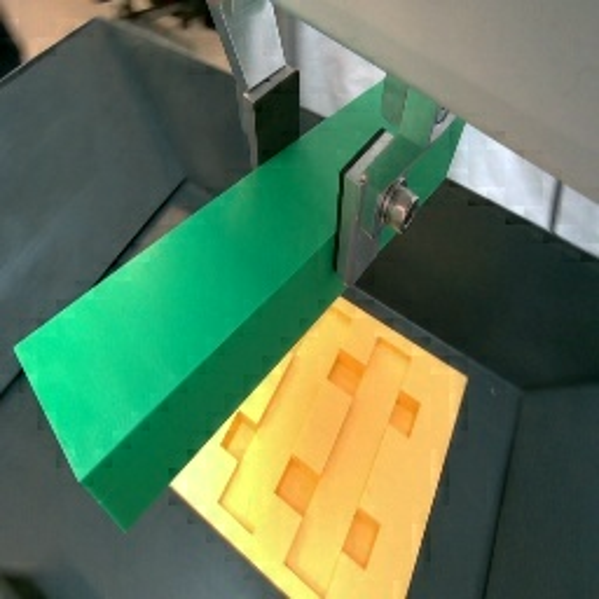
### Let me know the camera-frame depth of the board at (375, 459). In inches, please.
Roughly 13.9in.

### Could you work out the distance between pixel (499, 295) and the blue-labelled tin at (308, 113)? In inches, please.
I'd need a view that shows the blue-labelled tin, and this one doesn't.

